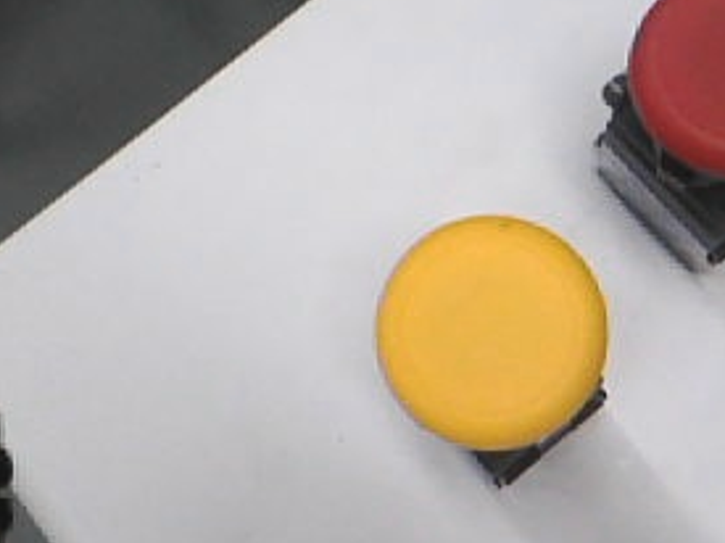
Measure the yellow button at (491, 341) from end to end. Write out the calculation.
Physical size ≈ 4.2 cm
Edges: (491, 217), (491, 449)
Size in pixels = 449 - 217 = 232 px
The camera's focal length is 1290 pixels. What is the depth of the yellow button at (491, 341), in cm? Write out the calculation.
Depth = focal length * physical size / size in pixels = 1290 * 4.2 / 232 = 23.4 cm
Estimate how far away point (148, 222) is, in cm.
31.1
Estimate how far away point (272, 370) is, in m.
0.297
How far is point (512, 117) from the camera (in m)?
0.312
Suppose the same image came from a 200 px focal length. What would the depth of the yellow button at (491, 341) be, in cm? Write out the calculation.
Depth = focal length * physical size / size in pixels = 200 * 4.2 / 232 = 3.6 cm
